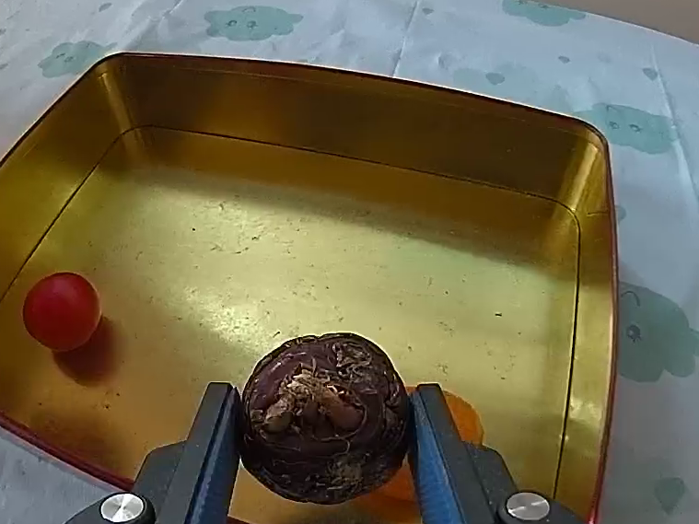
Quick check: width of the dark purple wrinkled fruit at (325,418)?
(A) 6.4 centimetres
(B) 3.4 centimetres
B

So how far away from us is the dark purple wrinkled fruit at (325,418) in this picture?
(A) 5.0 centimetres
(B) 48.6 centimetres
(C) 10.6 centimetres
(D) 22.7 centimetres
C

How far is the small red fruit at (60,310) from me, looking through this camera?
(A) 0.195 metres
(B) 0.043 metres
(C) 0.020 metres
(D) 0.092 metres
A

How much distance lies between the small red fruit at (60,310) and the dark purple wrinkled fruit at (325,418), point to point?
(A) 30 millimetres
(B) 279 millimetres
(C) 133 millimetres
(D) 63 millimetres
C

